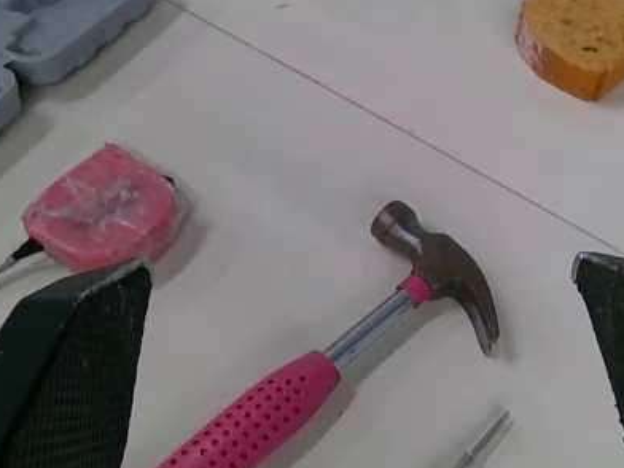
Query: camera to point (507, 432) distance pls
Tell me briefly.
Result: Its depth is about 22.5 cm.
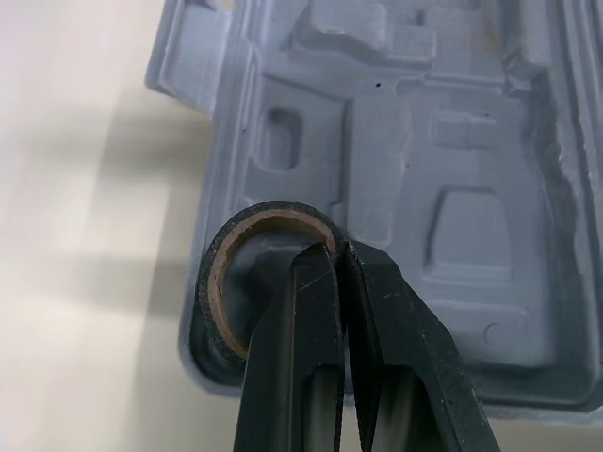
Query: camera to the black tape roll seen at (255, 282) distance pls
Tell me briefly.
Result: Its depth is about 10.2 cm.
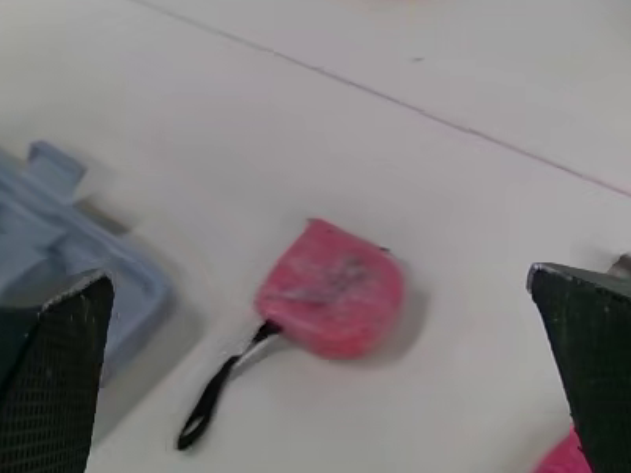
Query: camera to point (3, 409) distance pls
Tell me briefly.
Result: Its depth is about 6.1 cm.
